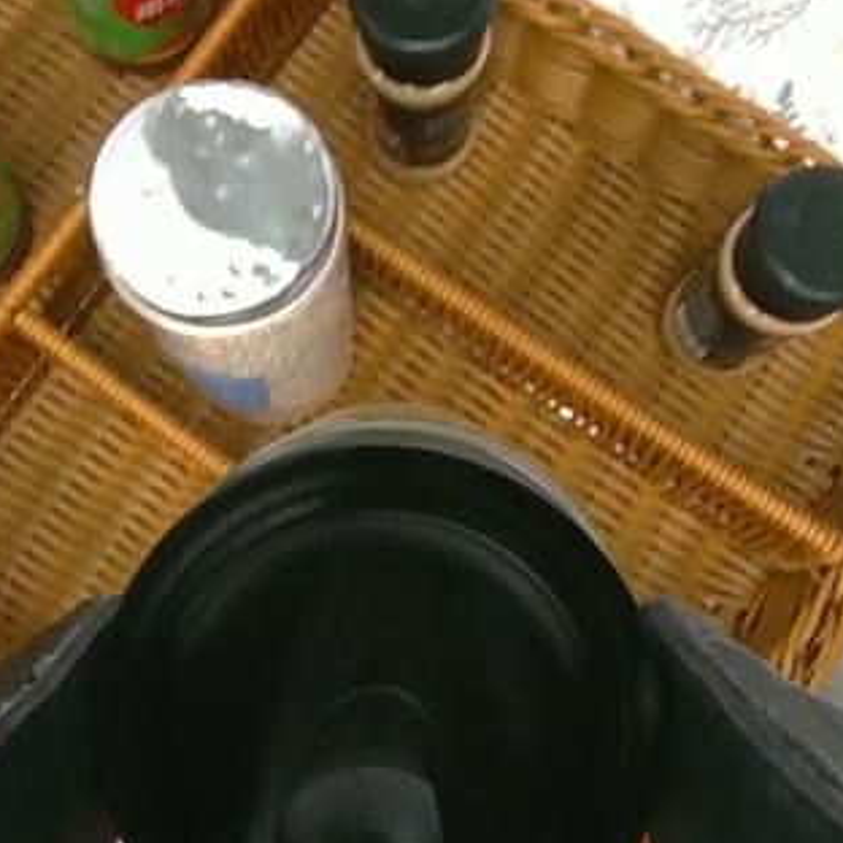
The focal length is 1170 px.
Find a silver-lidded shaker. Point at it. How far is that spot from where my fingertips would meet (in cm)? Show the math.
Where the fingertips would meet: at (383, 621), depth ≈ 14.9 cm
Silver-lidded shaker: at (228, 249), depth ≈ 26.6 cm
Forward = object depth - fingertip depth = 26.6 - 14.9 = 11.7 cm
Right of the fingertips ≈ -3.6 cm
Down from the fingertips ≈ -7.0 cm
Straight-line distance = sqrt(forward^2 + right^2 + down^2) = sqrt(11.7^2 + (-3.6)^2 + (-7.0)^2) = 14.1 cm
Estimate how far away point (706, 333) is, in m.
0.375
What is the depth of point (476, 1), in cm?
32.2
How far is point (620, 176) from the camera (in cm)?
42.8
